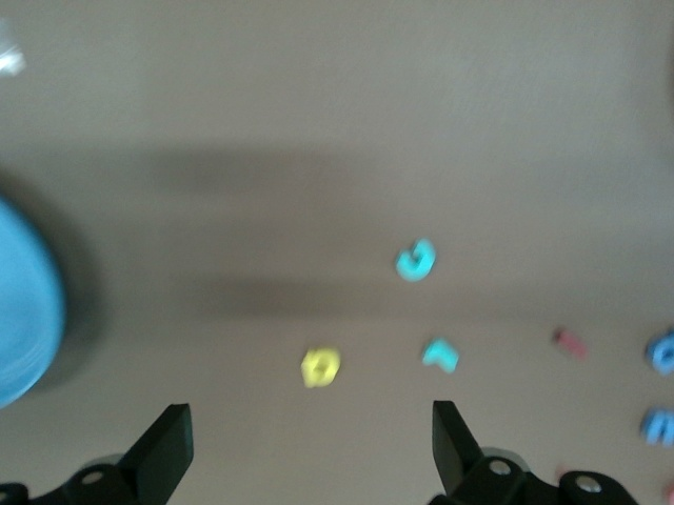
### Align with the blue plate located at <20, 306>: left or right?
Left

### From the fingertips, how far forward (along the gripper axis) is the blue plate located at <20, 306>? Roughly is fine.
15 centimeters

